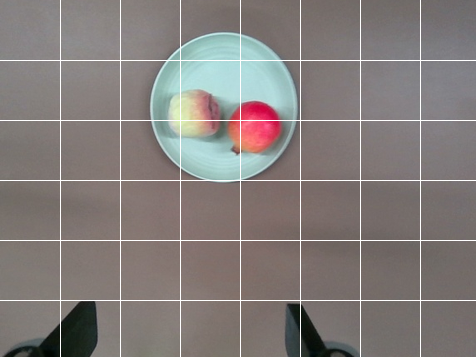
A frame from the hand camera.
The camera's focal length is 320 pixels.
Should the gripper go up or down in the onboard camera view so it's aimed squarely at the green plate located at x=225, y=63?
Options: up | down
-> up
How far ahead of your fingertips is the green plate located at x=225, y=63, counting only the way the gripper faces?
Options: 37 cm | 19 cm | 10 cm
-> 37 cm
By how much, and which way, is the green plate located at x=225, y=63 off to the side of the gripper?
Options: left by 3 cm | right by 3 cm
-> right by 3 cm
